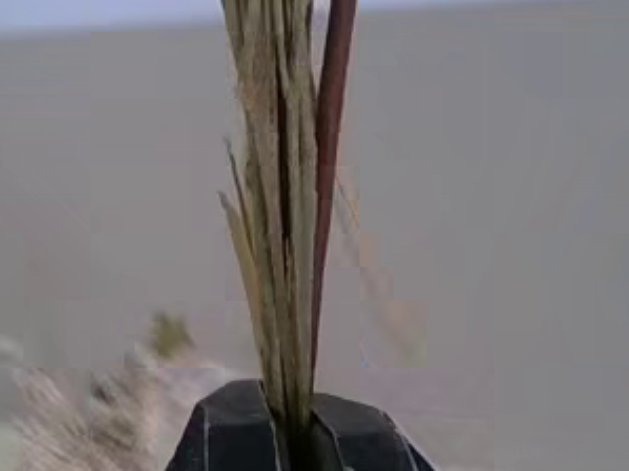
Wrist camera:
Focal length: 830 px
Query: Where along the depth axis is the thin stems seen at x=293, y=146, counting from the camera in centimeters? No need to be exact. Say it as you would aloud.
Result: Eight centimetres.
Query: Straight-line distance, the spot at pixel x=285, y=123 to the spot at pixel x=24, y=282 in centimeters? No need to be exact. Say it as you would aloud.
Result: Forty-two centimetres.
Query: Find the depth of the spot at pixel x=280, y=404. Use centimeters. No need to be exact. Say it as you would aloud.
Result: Nine centimetres.
